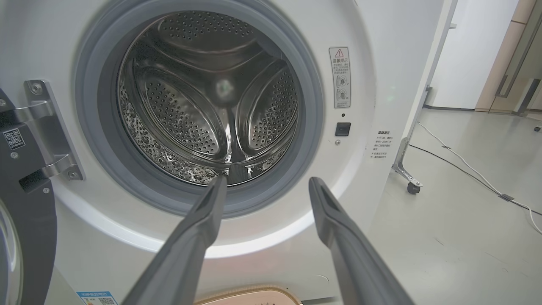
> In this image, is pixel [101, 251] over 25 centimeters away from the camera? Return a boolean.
True
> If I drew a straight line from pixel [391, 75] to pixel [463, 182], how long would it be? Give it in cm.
~129 centimeters
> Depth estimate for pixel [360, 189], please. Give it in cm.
~34 centimeters
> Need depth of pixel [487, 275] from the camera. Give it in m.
~0.64 meters
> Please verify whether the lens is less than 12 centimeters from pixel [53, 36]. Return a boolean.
False
